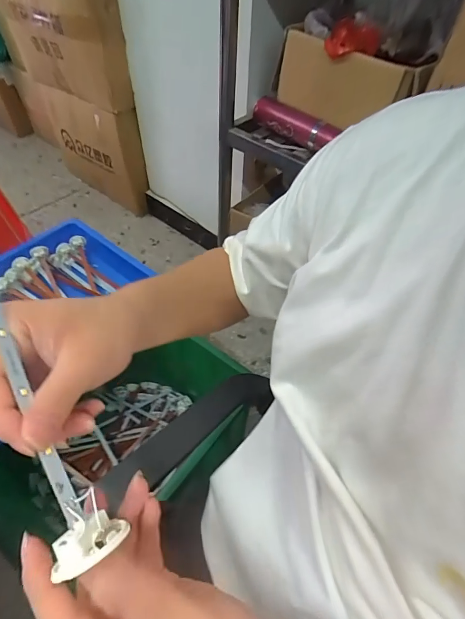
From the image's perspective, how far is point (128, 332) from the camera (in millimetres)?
250

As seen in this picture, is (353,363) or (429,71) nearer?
(353,363)

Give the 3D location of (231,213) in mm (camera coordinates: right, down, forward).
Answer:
(-3, -257, 962)

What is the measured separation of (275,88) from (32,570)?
41.72 inches

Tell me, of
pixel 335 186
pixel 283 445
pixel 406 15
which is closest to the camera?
pixel 335 186

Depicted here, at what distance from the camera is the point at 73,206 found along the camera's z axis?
1.711 meters

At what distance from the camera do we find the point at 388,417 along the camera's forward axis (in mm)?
236

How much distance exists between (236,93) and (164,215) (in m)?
0.701

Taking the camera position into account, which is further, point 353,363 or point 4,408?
point 353,363

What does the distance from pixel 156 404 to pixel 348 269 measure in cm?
86.5

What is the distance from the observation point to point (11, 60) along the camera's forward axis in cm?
190.7

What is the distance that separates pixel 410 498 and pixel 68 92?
1835 millimetres

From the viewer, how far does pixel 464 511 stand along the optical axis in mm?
198

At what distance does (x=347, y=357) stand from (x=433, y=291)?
0.077 metres

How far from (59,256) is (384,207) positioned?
2.800 ft

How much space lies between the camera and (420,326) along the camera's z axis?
0.205 m

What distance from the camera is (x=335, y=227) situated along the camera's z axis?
251 mm

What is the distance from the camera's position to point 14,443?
0.177 meters

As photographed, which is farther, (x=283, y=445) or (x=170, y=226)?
(x=170, y=226)

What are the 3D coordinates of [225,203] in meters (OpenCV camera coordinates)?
(-0.022, -0.344, 1.165)

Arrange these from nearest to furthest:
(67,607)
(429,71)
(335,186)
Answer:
(67,607)
(335,186)
(429,71)

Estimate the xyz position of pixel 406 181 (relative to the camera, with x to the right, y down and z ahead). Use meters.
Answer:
(0.104, -0.077, 0.214)

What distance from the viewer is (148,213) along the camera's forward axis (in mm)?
1710
